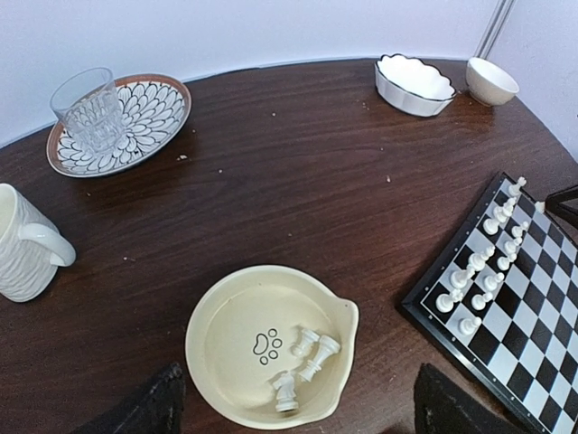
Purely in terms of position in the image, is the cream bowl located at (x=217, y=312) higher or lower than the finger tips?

Higher.

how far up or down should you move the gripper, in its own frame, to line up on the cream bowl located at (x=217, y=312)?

Down by 3.2 inches.

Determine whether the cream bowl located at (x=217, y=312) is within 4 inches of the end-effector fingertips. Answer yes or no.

No.

